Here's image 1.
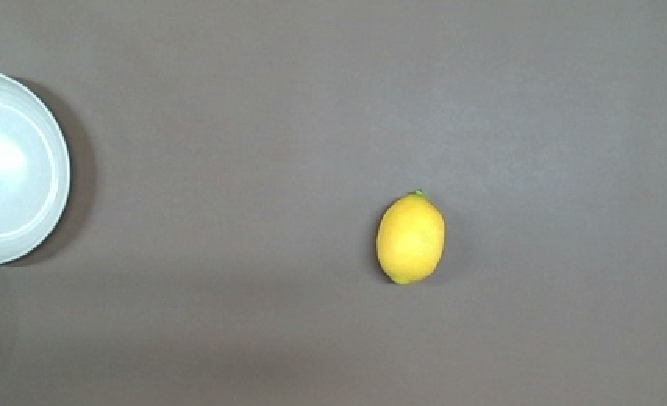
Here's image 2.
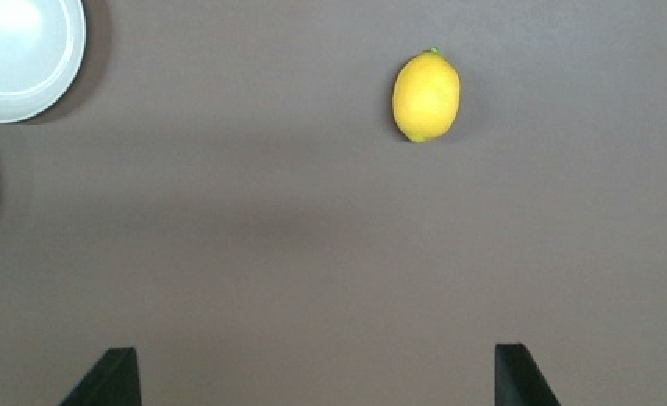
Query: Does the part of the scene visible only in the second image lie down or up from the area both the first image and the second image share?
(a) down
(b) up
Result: a
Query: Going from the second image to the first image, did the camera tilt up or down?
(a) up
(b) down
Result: a
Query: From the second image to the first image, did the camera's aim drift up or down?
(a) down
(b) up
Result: b
